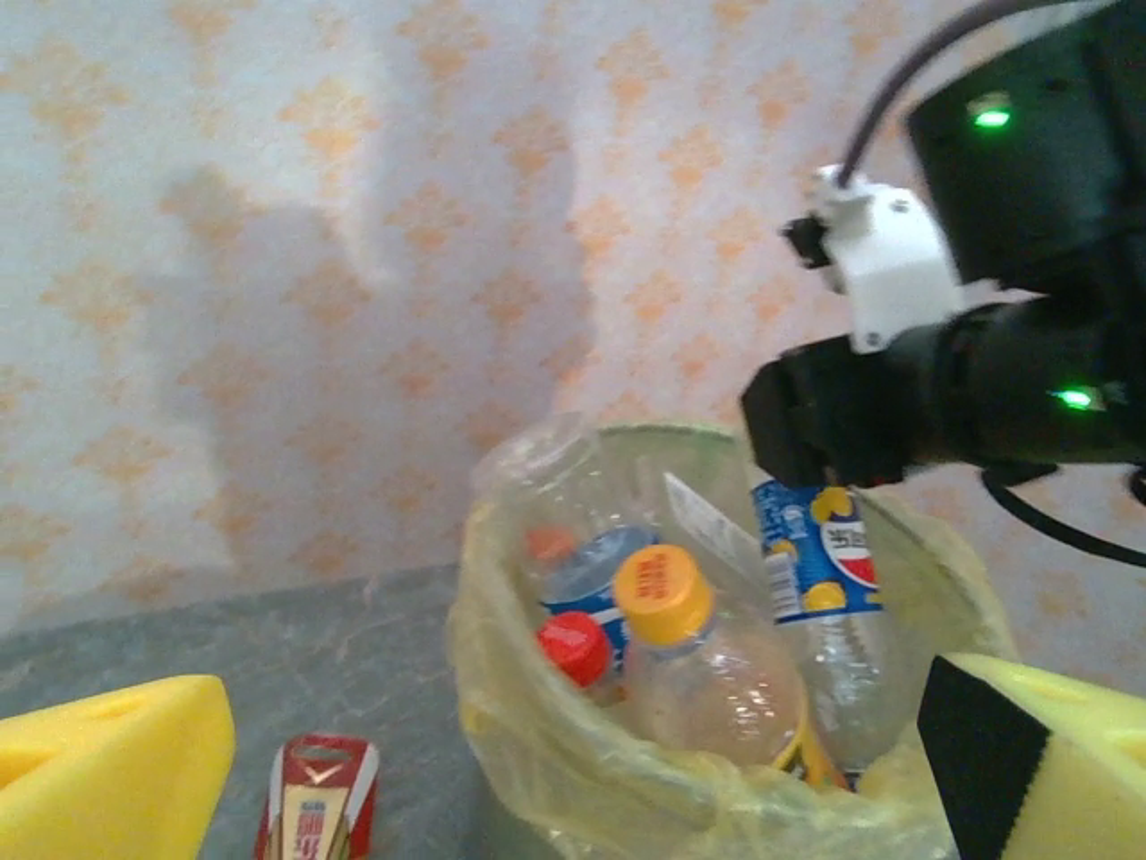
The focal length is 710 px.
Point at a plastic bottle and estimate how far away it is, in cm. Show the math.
Location: (713, 685)
Endpoints: (654, 546), (742, 766)
Size in the image = sqrt((742 - 654)^2 + (766 - 546)^2) = 237 px
Actual size ≈ 8.6 cm
Depth = focal length * actual size / size in the image = 710 * 8.6 / 237 = 25.8 cm
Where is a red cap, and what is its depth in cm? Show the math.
Location: (570, 636)
Endpoints: (550, 619), (602, 670)
Size in the image = sqrt((602 - 550)^2 + (670 - 619)^2) = 73 px
Actual size ≈ 3.1 cm
Depth = focal length * actual size / size in the image = 710 * 3.1 / 73 = 30.2 cm
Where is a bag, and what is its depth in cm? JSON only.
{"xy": [602, 792], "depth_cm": 26.6}
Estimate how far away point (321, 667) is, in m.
0.582
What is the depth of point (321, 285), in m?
0.509
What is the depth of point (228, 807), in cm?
47.5
